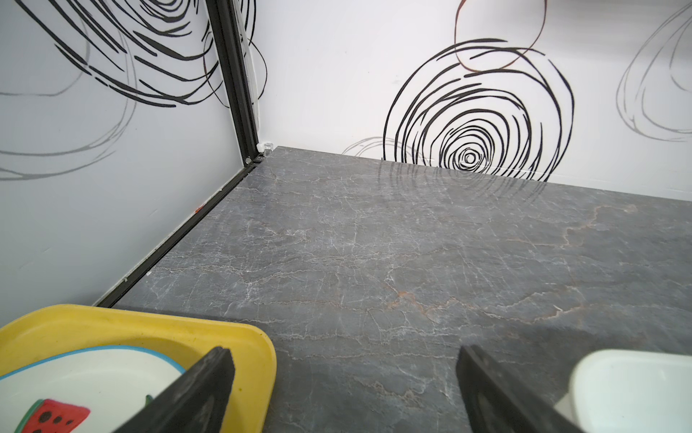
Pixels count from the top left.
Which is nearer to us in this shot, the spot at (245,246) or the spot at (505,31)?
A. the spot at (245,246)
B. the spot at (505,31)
A.
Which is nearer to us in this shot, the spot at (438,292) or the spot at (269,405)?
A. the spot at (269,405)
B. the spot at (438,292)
A.
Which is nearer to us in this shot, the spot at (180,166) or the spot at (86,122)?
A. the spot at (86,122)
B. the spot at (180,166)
A.
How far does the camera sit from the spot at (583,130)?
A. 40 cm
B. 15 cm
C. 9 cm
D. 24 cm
A.
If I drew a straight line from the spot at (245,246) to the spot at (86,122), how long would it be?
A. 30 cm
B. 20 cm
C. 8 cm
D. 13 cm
B.
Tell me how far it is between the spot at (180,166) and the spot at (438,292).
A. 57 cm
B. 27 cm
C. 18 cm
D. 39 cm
D.
